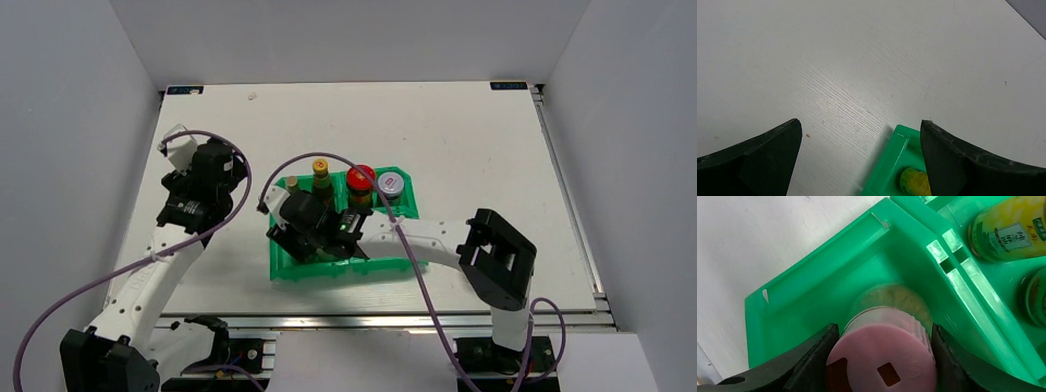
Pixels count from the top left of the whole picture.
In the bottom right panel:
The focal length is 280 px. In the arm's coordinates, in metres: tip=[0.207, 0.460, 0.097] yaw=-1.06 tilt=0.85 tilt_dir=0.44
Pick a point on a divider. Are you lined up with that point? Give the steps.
Divider: pixel (978, 295)
Where the gripper would land if lowered straight down: (885, 330)
Gap right in the picture ≈ 0.050 m
Gap up in the picture ≈ 0.019 m
Picture right, in the arm's axes = (cos(yaw), sin(yaw)) = (cos(-1.06), sin(-1.06)) = (0.489, -0.872)
Picture up, in the arm's axes = (-sin(yaw), cos(yaw)) = (0.872, 0.489)
Move = gap right × picture right + gap up × picture up = 0.050 × (0.489, -0.872) + 0.019 × (0.872, 0.489) = (0.041, -0.034) m
Target = tip + move = (0.207, 0.460) + (0.041, -0.034) = (0.248, 0.426) m
Distance to move = √(0.041² + (-0.034)²) = 0.053 m
Lined up (within 0.02 m)? 0.053 ≥ 0.02, so no
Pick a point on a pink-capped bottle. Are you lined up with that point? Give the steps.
Pink-capped bottle: pixel (881, 377)
Where the gripper would land if lowered straight down: (885, 330)
Gap right in the picture ≈ -0.003 m
Gap up in the picture ≈ -0.012 m
Picture right, in the arm's axes = (cos(yaw), sin(yaw)) = (cos(-1.06), sin(-1.06)) = (0.489, -0.872)
Picture up, in the arm's axes = (-sin(yaw), cos(yaw)) = (0.872, 0.489)
Move = gap right × picture right + gap up × picture up = -0.003 × (0.489, -0.872) + (-0.012) × (0.872, 0.489) = (-0.012, -0.003) m
Target = tip + move = (0.207, 0.460) + (-0.012, -0.003) = (0.195, 0.457) m
Distance to move = √((-0.012)² + (-0.003)²) = 0.012 m
Lined up (within 0.02 m)? 0.012 < 0.02, so yes
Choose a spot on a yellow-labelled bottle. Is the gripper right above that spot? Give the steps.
Yellow-labelled bottle: pixel (1012, 234)
Where the gripper would land if lowered straight down: (885, 330)
Gap right in the picture ≈ 0.073 m
Gap up in the picture ≈ 0.054 m
Picture right, in the arm's axes = (cos(yaw), sin(yaw)) = (cos(-1.06), sin(-1.06)) = (0.489, -0.872)
Picture up, in the arm's axes = (-sin(yaw), cos(yaw)) = (0.872, 0.489)
Move = gap right × picture right + gap up × picture up = 0.073 × (0.489, -0.872) + 0.054 × (0.872, 0.489) = (0.083, -0.037) m
Target = tip + move = (0.207, 0.460) + (0.083, -0.037) = (0.290, 0.423) m
Distance to move = √(0.083² + (-0.037)²) = 0.091 m
Lined up (within 0.02 m)? 0.091 ≥ 0.02, so no
